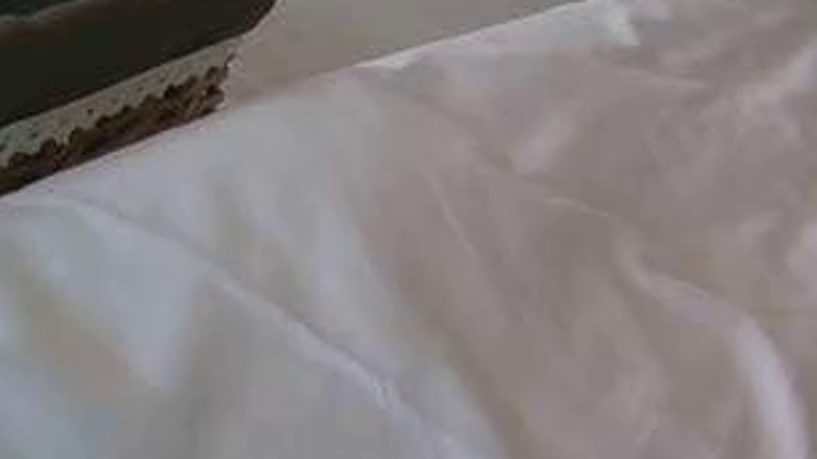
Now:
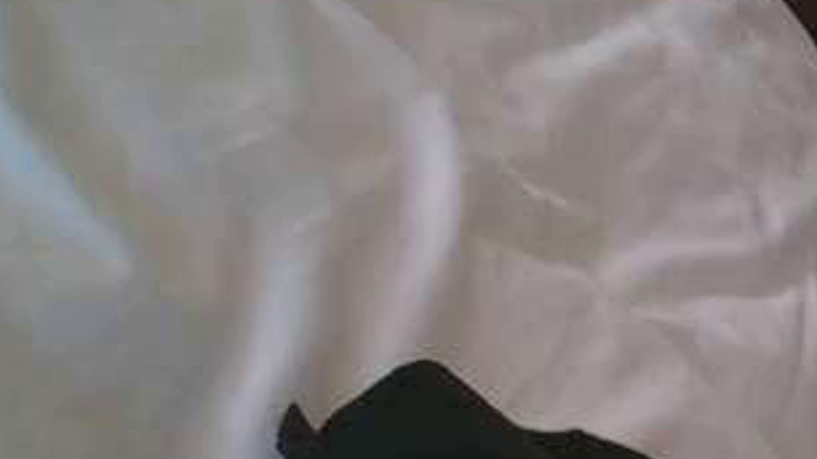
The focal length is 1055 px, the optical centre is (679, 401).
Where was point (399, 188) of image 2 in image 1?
[753, 415]
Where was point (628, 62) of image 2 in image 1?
out of view
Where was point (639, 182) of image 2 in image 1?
out of view
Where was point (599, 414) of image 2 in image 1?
out of view
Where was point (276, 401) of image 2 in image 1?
out of view
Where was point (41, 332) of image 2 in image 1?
out of view
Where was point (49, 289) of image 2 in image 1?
out of view
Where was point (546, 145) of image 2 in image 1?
out of view
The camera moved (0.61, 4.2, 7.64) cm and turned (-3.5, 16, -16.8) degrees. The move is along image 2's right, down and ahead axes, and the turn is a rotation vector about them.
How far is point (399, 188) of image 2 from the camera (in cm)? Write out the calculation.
In image 1: (753, 415)
Lens distortion: small
With the camera's turn undone = (753, 415) rotated by (3.5, -16, 16.8) degrees = (461, 328)
Parallax in y = 328 - 188 = 140 px
Pixels from centre = 328 - 401 = -73 px
Depth = (focal length × move down - pixels from centre × move ahead) / parallax = (1055 × 4.2 - (-73) × 7.64) / 140 = (4431 - (-557.72)) / 140 = 4988.72 / 140 = 35.6 cm
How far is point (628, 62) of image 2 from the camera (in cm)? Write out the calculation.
In image 1: out of view, so can't triangulate
Depth ≈ 67.6 cm
